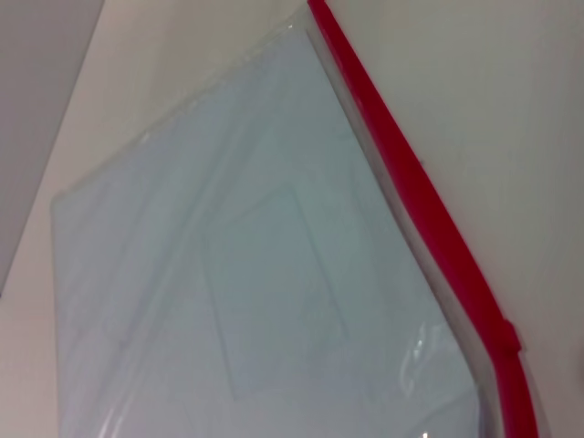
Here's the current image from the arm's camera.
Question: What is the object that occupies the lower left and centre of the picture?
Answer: A clear plastic pouch

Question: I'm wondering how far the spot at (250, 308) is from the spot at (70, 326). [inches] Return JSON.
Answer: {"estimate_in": 6}

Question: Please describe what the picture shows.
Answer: The picture shows a clear plastic pouch with a red strip closure along one edge, holding pale, flat contents and lying on a light-coloured surface.

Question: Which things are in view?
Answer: A transparent pouch, a red zip strip with a slider, and a pale surface

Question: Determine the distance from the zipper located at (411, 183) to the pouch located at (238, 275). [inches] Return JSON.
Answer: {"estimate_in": 4}

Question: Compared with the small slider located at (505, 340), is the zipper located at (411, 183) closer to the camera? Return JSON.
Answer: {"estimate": false}

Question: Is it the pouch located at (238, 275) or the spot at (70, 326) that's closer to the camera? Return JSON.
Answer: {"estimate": "pouch located at (238, 275)"}

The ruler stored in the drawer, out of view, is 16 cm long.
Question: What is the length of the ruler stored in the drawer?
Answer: 16 cm

